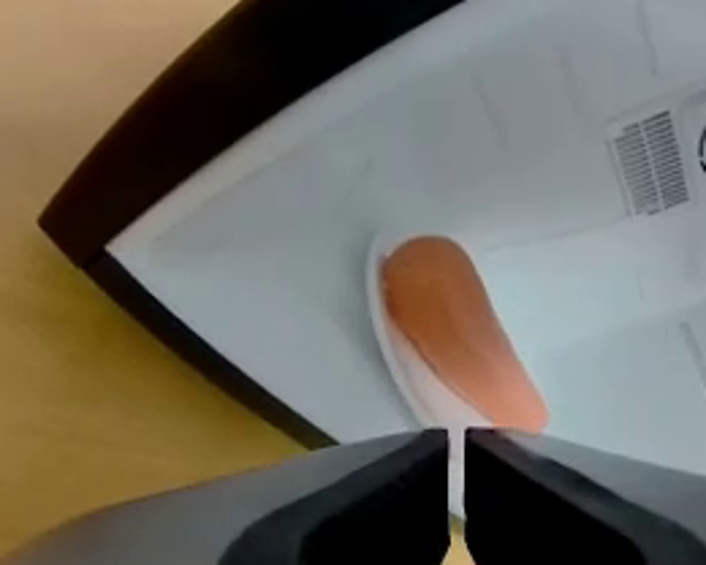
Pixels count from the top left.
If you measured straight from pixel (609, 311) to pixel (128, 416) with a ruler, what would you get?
approximately 403mm
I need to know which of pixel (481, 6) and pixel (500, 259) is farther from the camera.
pixel (500, 259)
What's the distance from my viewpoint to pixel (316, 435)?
approximately 178mm
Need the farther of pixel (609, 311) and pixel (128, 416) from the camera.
pixel (609, 311)
